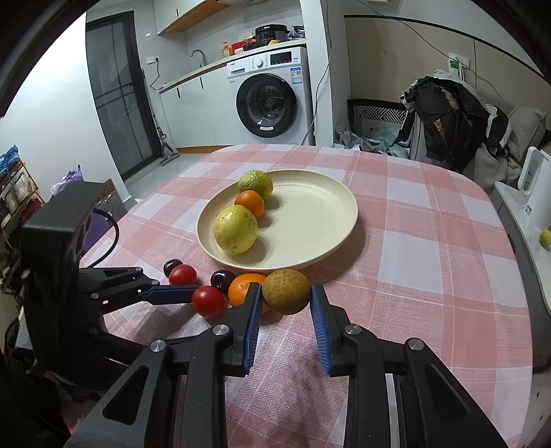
depth at the washing machine @ (271, 100): 1346 millimetres
farther from viewpoint the pink checked cloth @ (430, 276) vs the cream plate @ (310, 214): the cream plate
lens-to-brown round fruit @ (286, 291) distance: 109 millimetres
3D dist the brown round fruit @ (286, 291) to the pink checked cloth @ (430, 276): 169 millimetres
nearer item, the spot at pixel (203, 205) vs the spot at pixel (443, 304): the spot at pixel (443, 304)
distance from camera to the spot at pixel (253, 74): 1194 millimetres
the spot at pixel (397, 173) observed depth: 344 millimetres
nearest to cam (the spot at pixel (382, 147)|the spot at pixel (184, 335)): the spot at pixel (184, 335)
